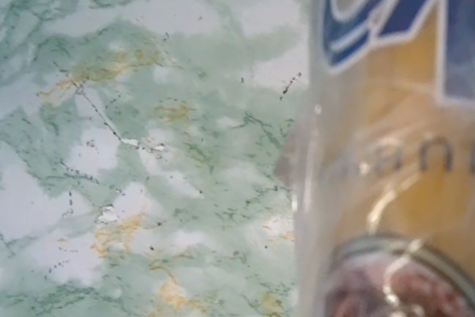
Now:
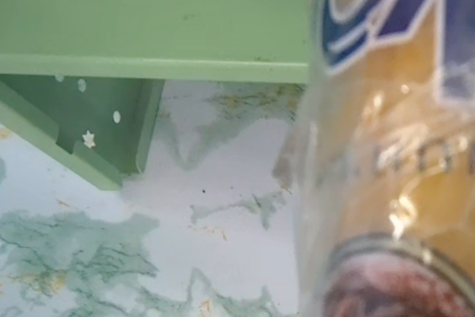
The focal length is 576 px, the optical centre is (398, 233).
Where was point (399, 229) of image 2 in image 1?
moved
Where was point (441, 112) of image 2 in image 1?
moved
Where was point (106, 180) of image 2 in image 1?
out of view
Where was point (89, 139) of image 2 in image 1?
out of view
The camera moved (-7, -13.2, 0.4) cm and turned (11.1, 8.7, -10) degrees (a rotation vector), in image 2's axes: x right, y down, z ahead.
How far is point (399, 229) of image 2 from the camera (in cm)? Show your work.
Match in image 1: it moved, so can't triangulate
Estimated depth ≈ 6.0 cm
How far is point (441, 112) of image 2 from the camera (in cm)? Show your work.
Match in image 1: it moved, so can't triangulate
Estimated depth ≈ 6.3 cm
